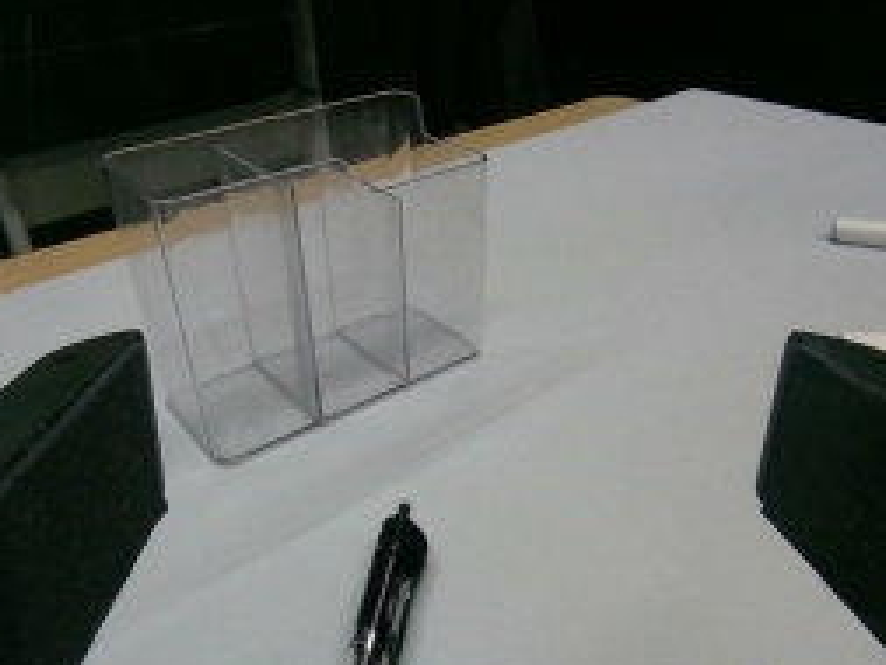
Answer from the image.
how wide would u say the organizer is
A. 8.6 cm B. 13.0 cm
B.
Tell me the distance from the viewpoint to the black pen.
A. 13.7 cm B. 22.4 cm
B.
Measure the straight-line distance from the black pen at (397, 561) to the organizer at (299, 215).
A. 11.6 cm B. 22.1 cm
A.
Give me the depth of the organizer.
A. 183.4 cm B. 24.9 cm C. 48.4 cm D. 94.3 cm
B.
